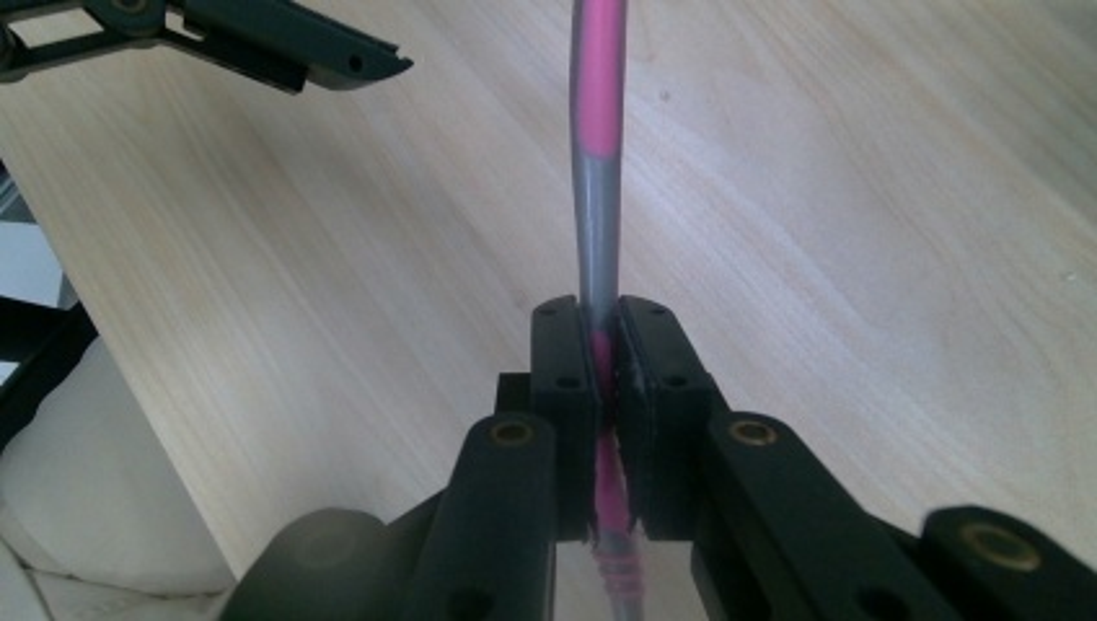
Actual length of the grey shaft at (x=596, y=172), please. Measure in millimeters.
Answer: 27 millimeters.
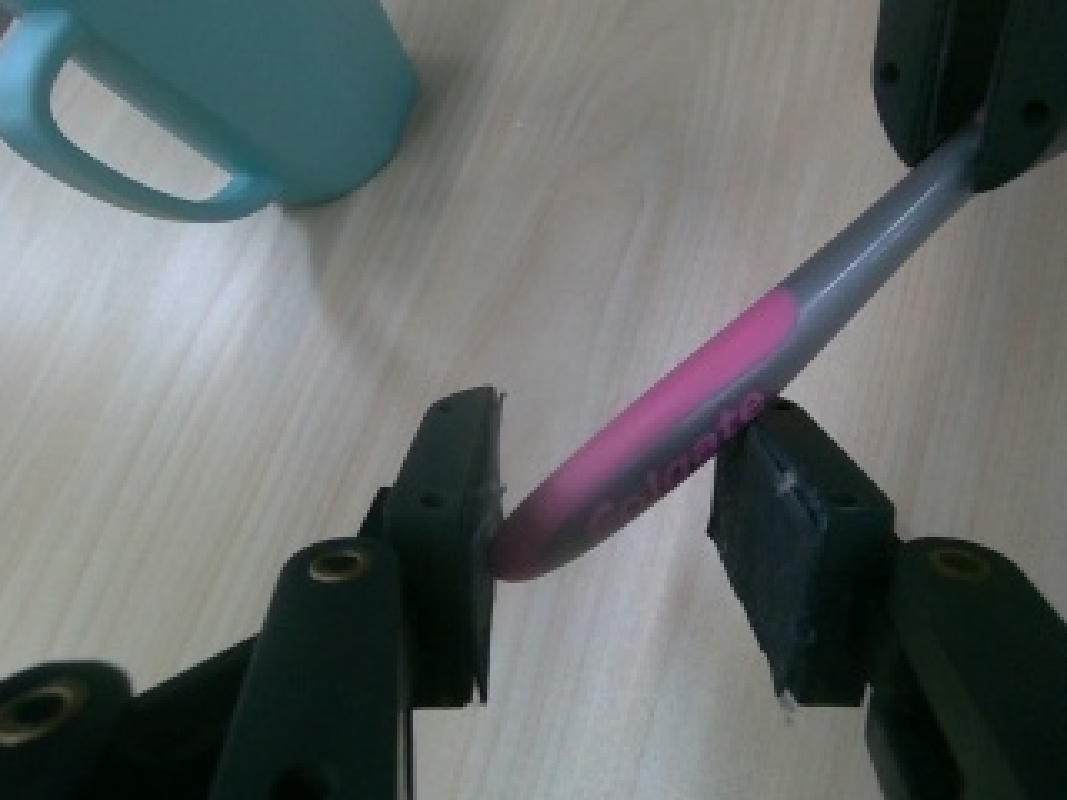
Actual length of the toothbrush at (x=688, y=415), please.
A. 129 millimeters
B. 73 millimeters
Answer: B
